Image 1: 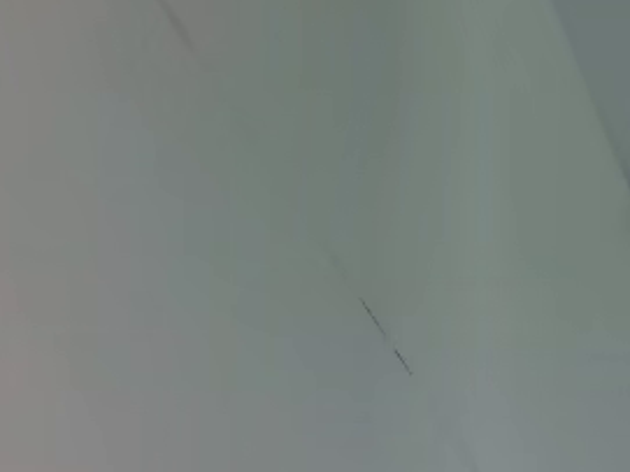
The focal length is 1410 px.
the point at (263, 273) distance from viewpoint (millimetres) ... 439
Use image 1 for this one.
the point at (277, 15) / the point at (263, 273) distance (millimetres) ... 117
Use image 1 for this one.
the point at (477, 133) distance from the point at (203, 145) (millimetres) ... 356
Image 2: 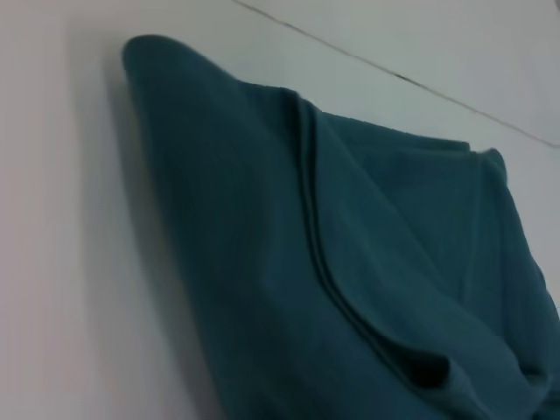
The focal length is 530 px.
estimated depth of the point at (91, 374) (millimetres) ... 177
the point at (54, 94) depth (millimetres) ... 206
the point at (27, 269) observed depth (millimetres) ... 176
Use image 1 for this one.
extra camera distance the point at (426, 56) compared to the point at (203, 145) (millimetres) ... 275
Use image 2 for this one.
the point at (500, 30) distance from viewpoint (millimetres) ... 571
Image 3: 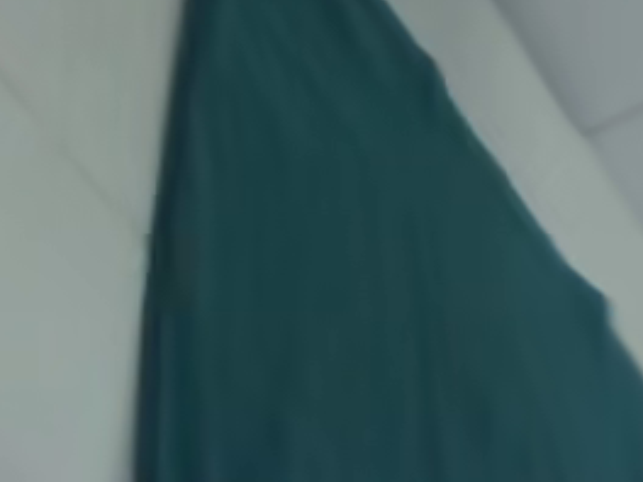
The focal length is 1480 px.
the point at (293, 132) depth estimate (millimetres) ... 523
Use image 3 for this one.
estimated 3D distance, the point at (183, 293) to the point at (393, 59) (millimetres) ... 302
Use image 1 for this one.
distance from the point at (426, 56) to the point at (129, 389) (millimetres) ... 386
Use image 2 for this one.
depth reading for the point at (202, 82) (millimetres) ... 225
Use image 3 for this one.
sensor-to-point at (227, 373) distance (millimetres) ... 396
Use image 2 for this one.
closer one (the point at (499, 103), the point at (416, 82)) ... point at (416, 82)
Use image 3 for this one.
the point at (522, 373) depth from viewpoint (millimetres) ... 648
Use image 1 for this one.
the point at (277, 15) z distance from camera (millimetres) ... 512
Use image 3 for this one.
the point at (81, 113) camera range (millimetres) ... 392
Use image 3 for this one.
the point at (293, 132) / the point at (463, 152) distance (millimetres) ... 212
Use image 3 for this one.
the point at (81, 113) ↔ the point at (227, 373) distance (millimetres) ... 80
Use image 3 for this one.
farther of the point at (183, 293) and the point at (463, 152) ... point at (463, 152)
